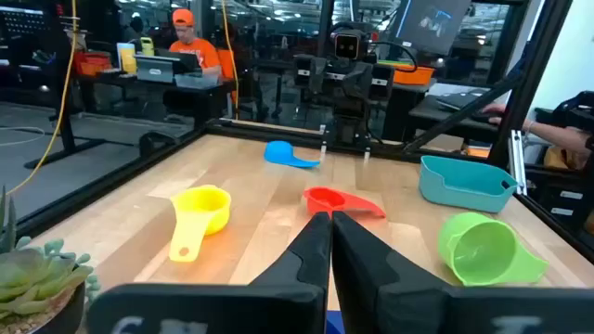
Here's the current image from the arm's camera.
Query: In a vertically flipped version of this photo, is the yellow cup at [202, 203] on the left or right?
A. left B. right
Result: A. left
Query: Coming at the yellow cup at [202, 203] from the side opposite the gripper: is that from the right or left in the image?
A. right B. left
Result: B. left
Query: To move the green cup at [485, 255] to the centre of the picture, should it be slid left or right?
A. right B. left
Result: B. left
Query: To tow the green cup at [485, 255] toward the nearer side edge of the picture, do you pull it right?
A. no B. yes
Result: B. yes
